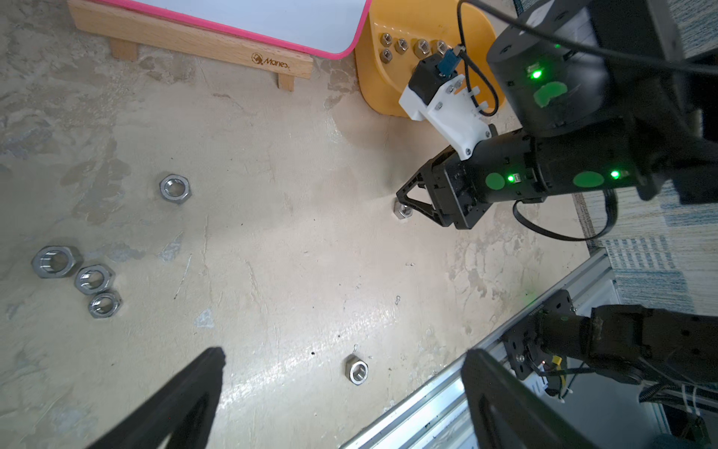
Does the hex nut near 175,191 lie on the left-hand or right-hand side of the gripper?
It's left for the hex nut near 175,191.
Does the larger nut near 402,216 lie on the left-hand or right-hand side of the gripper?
It's right for the larger nut near 402,216.
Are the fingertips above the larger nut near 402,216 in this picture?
No.
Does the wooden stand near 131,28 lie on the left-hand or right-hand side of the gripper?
It's left for the wooden stand near 131,28.
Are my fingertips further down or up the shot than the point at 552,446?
The fingertips are further up in the shot.
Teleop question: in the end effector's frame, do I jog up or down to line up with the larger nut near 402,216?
Move down.
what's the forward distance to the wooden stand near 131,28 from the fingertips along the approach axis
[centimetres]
About 18.1 cm.
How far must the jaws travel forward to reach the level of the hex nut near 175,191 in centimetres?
16.7 cm forward.
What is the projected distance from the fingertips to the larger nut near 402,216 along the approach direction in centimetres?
24.6 cm in the pointing direction.
